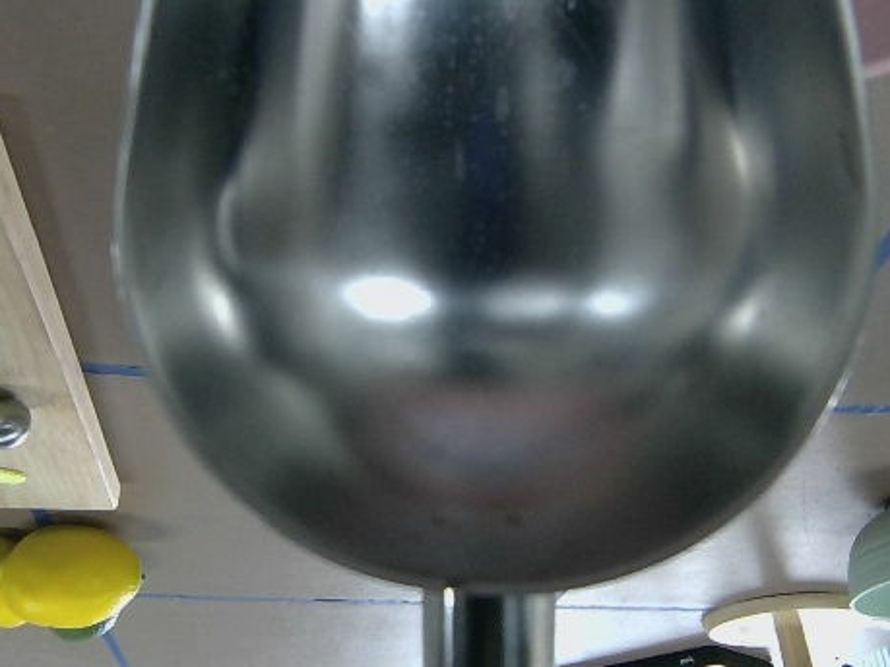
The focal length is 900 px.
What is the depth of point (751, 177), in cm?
10.1
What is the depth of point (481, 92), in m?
0.096
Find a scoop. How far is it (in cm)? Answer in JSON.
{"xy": [491, 247], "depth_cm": 9.5}
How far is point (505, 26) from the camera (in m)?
0.098
